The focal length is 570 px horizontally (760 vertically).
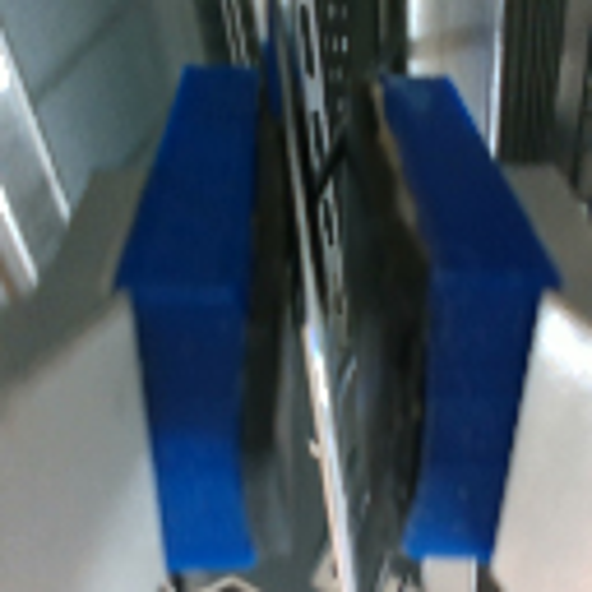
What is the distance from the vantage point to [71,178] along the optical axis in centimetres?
13.0

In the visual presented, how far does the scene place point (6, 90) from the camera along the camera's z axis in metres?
0.111

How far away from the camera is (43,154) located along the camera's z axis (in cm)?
11.9

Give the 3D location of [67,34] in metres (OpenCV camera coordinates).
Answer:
(-0.050, -0.043, 0.126)

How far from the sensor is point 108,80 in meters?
0.140

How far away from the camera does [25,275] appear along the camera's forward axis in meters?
0.122

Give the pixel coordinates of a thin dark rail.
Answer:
[302, 210]

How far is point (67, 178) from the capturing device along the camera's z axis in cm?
12.9

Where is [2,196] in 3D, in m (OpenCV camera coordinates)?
(-0.059, -0.015, 0.115)

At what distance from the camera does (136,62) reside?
0.486ft

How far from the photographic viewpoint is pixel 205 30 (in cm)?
17.3

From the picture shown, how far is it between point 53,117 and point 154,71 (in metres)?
0.037

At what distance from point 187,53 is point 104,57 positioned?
0.033 metres

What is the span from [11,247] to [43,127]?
0.066ft

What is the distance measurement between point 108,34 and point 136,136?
20 mm
